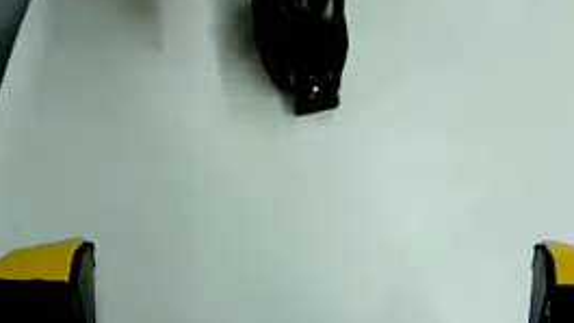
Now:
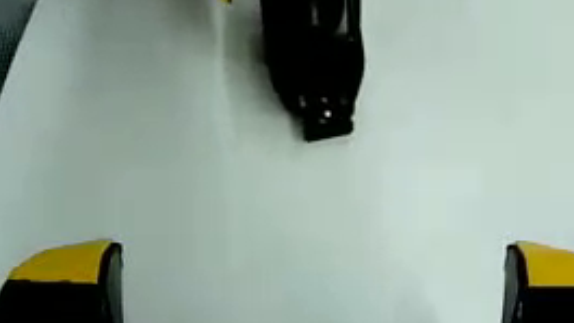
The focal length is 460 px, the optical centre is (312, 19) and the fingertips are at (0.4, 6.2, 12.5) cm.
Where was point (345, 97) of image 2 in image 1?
[332, 72]
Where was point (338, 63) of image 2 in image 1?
[325, 41]
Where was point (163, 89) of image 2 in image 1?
[154, 83]
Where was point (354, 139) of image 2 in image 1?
[340, 113]
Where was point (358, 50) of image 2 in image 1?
[342, 31]
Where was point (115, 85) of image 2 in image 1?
[108, 80]
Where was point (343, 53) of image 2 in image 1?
[329, 31]
